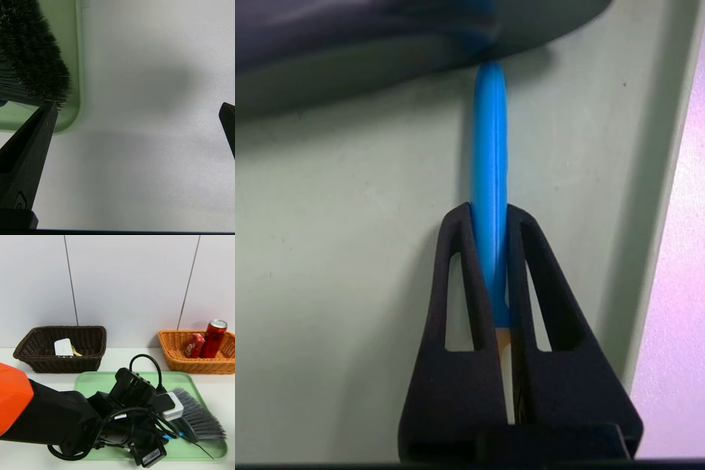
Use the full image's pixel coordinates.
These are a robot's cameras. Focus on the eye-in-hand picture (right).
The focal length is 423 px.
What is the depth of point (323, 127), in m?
0.14
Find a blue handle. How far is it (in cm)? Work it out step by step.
Pixel: (490, 150)
Opposite edges: (471, 209), (507, 208)
Apparent size = sqrt((507 - 471)^2 + (209 - 208)^2) = 36 px
True size ≈ 1.0 cm
Distance = focal length * true size / apparent size = 423 * 1.0 / 36 = 11.8 cm
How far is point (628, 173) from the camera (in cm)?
14.5
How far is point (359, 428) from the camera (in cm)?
13.8
